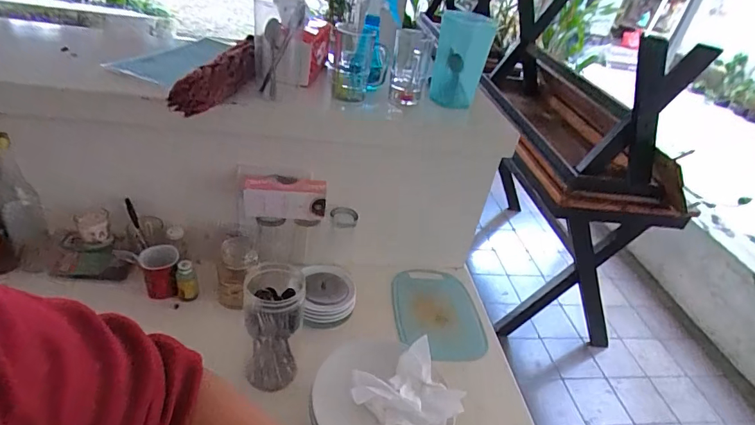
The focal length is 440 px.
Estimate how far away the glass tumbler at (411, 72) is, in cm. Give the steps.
Opposite edges: (417, 29), (405, 106)
Actual span ≈ 15.3 cm
Span in pixels = sqrt((417 - 405)^2 + (106 - 29)^2) = 78 px
Distance = focal length * actual span / span in pixels = 440 * 15.3 / 78 = 86.3 cm
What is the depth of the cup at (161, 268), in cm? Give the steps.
Opposite edges: (158, 244), (158, 299)
Actual span ≈ 10.3 cm
Span in pixels = 299 - 244 = 55 px
Distance = focal length * actual span / span in pixels = 440 * 10.3 / 55 = 82.4 cm
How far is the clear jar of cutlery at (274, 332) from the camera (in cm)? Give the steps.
Opposite edges: (274, 262), (274, 391)
Actual span ≈ 20.6 cm
Span in pixels = 391 - 262 = 129 px
Distance = focal length * actual span / span in pixels = 440 * 20.6 / 129 = 70.3 cm
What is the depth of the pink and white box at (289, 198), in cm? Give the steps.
Opposite edges: (242, 196), (326, 201)
Actual span ≈ 15.6 cm
Span in pixels = sqrt((326 - 242)^2 + (201 - 196)^2) = 84 px
Distance = focal length * actual span / span in pixels = 440 * 15.6 / 84 = 81.7 cm
